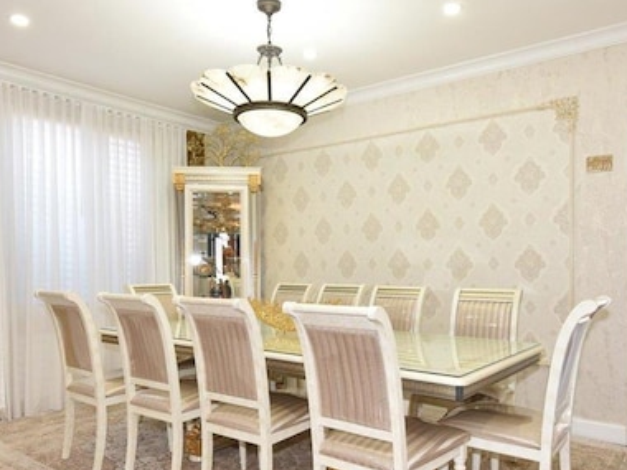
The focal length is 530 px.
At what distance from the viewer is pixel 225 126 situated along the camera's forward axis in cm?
565

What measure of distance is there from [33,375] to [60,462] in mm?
1325

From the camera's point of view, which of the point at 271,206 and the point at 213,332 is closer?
the point at 213,332

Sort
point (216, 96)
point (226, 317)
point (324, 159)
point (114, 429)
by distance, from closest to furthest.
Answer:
point (226, 317) < point (216, 96) < point (114, 429) < point (324, 159)

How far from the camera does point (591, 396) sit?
11.5 ft

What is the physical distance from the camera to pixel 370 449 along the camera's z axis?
196cm

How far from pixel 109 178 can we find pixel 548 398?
4093 millimetres

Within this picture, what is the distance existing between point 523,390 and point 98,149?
159 inches

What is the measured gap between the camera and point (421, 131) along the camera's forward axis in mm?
4386

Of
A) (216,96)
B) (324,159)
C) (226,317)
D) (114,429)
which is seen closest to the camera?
(226,317)

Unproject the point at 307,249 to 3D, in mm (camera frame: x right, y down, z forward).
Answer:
(-50, 148, 5116)

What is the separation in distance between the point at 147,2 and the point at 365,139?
2.15 metres

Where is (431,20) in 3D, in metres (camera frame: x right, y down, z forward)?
(0.75, -1.34, 3.40)

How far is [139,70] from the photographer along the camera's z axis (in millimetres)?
4287

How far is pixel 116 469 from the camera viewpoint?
3016mm

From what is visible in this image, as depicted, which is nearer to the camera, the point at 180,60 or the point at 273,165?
the point at 180,60

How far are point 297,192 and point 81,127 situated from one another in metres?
1.98

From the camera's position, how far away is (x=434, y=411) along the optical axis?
12.8 ft

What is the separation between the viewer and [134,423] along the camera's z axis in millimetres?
2884

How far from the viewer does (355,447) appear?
199 centimetres

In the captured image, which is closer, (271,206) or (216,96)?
(216,96)

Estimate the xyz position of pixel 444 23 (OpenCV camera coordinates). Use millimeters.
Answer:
(842, -1343, 3445)

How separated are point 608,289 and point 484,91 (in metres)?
1.70
